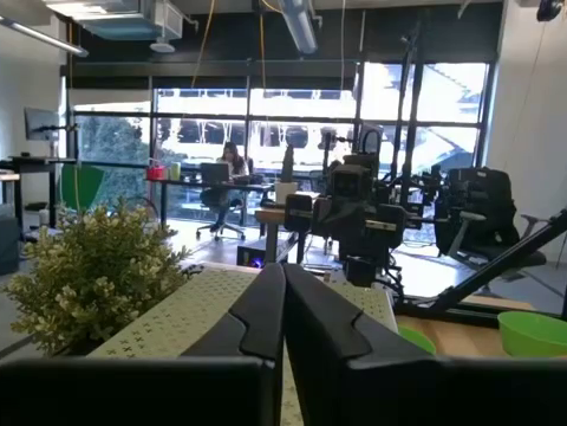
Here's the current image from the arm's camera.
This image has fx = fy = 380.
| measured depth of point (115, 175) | 4.85 m |
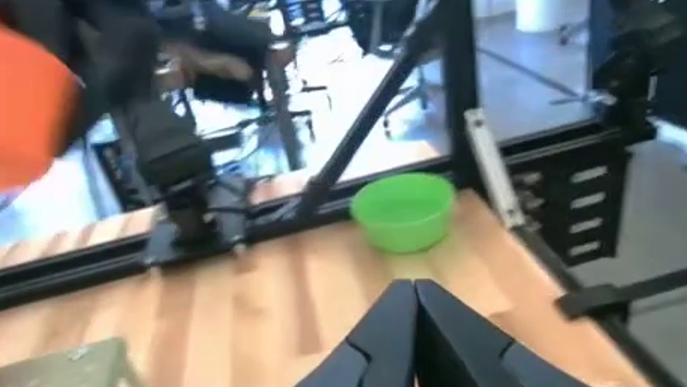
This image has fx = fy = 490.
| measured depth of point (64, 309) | 0.59 m |
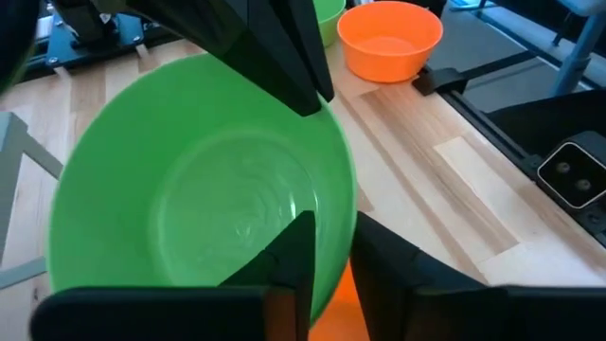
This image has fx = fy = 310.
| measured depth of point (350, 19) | 0.38 m |
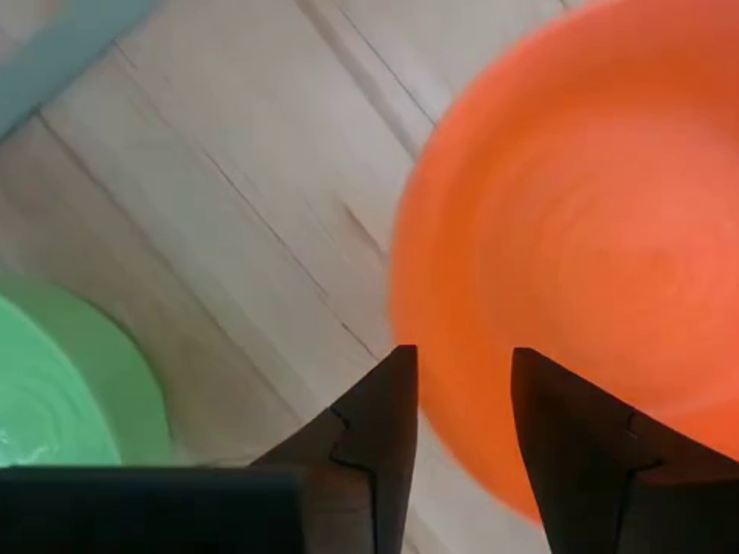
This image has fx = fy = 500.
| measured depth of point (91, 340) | 0.14 m |
